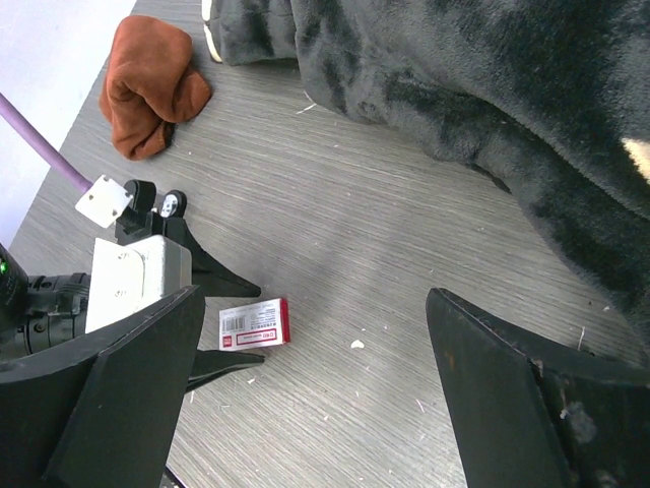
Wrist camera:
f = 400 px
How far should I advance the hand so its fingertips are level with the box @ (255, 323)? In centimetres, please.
10.0 centimetres
